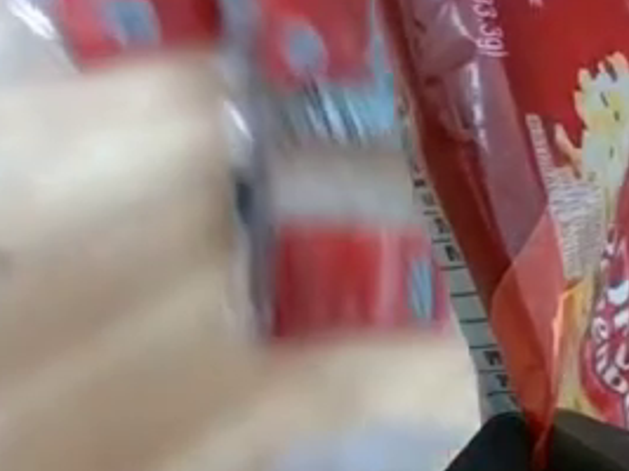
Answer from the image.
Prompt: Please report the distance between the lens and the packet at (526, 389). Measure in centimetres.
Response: 10 cm

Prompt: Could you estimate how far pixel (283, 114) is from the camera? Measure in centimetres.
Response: 29 cm

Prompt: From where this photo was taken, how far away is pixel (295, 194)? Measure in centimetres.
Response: 29 cm

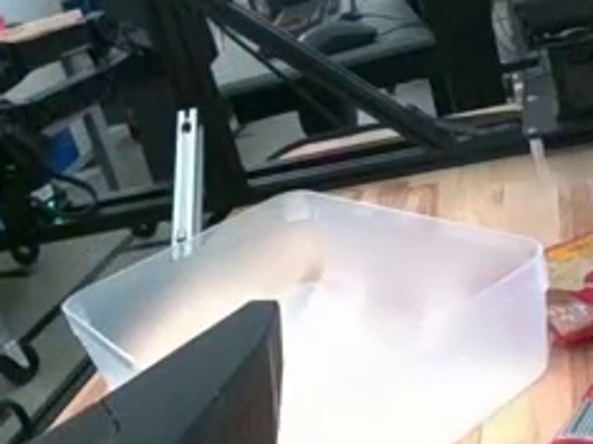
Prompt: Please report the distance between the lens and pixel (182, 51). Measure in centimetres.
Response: 76 cm

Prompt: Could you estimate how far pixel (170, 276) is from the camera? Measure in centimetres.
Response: 53 cm

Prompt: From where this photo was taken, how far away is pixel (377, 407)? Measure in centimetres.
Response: 35 cm

